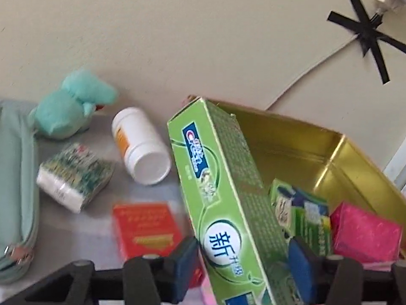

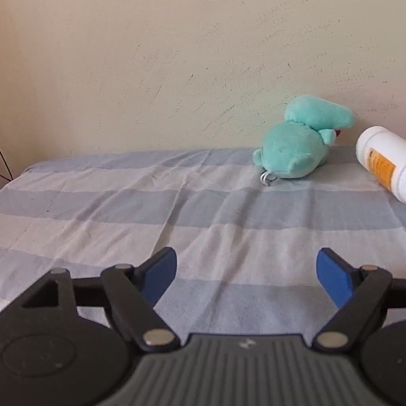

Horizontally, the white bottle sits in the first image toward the left.
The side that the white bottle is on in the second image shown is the right.
